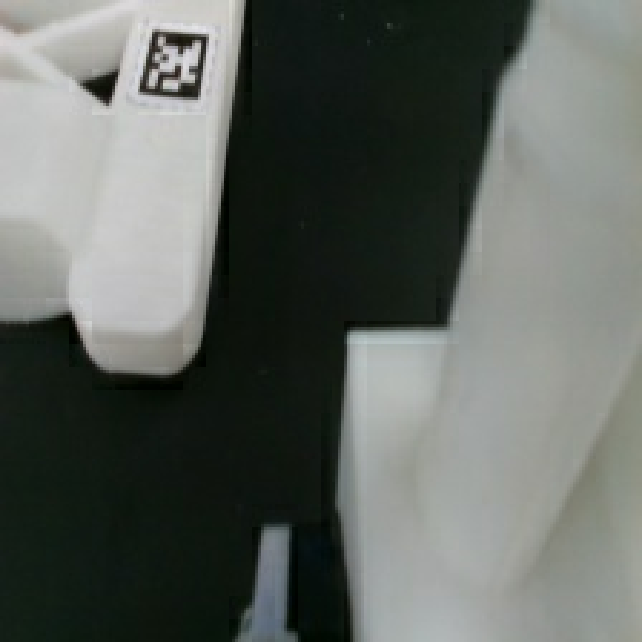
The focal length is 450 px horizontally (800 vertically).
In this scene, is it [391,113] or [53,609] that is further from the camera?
[391,113]

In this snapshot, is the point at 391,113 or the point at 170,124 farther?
the point at 391,113

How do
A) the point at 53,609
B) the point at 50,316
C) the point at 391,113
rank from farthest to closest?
the point at 391,113
the point at 50,316
the point at 53,609

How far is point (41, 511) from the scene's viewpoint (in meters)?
0.12

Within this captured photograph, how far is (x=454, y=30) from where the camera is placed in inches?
7.93

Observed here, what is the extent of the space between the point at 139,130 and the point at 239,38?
51 mm

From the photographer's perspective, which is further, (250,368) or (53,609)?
(250,368)

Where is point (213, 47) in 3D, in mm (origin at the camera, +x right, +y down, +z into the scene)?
(-39, -53, 159)

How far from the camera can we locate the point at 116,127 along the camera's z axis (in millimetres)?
142

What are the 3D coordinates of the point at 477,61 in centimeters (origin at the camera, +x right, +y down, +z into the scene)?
(6.5, -6.1, 19.5)

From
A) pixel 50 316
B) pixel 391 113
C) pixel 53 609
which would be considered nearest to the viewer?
pixel 53 609

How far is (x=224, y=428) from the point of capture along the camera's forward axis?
13.4 cm

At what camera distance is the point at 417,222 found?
6.43 inches

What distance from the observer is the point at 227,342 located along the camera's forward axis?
14.3 cm

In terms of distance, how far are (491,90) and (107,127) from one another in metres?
0.15

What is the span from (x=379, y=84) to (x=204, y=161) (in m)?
0.08

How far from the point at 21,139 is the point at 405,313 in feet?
0.39

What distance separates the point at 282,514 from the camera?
12.6 centimetres

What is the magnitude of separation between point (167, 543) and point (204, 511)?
0.01 metres

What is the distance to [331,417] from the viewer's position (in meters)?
0.14

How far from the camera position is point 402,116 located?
0.18 m

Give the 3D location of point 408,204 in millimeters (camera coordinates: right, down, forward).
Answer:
(30, -23, 166)

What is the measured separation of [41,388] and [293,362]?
0.245 ft
